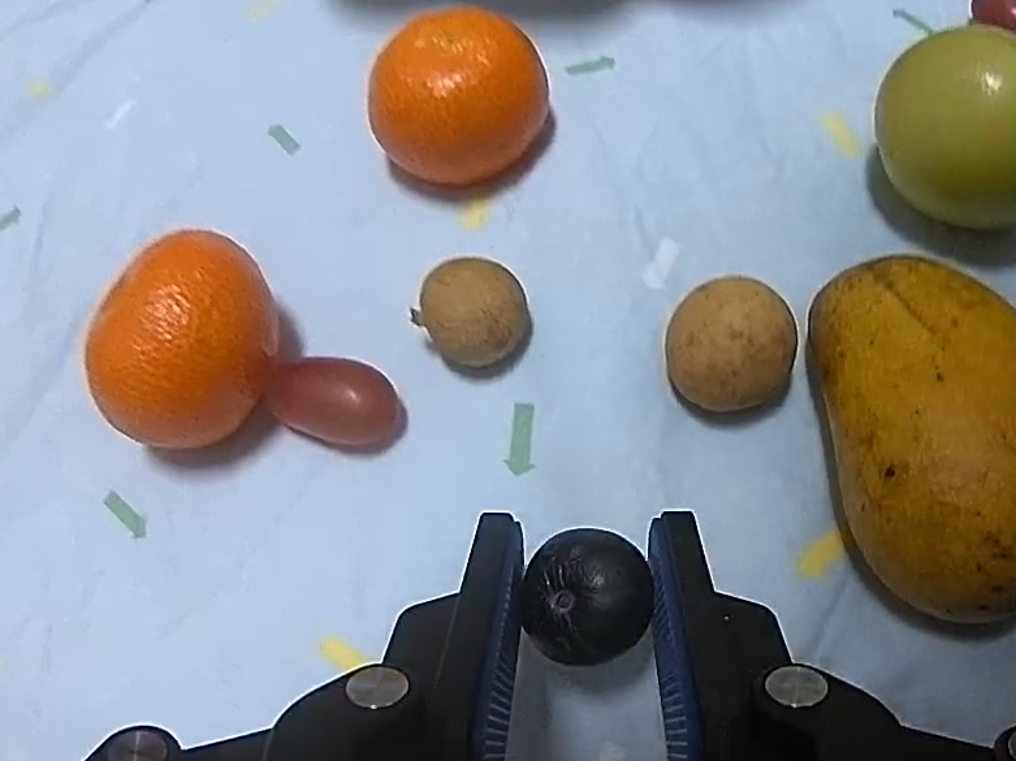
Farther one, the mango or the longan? longan
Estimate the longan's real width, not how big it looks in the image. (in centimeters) 2.6
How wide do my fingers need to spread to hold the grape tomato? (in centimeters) 1.8
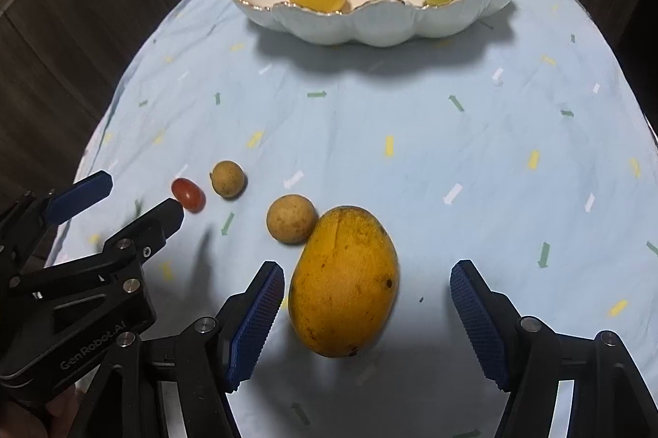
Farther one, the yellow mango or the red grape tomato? red grape tomato
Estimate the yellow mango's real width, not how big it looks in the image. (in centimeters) 4.7
